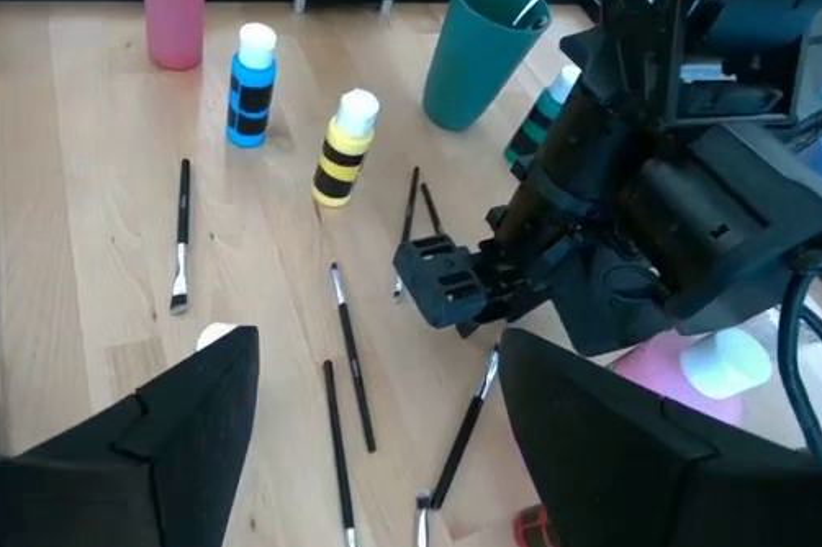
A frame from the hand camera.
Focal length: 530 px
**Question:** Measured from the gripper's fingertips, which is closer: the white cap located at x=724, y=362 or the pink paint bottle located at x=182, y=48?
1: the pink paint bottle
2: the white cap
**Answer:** 2

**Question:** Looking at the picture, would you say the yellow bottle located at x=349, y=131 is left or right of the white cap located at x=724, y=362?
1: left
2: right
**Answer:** 1

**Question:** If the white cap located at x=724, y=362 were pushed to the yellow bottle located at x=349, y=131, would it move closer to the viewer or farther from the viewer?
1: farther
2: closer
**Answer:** 1

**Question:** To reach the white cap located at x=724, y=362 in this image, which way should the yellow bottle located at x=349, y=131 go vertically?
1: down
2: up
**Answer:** 1

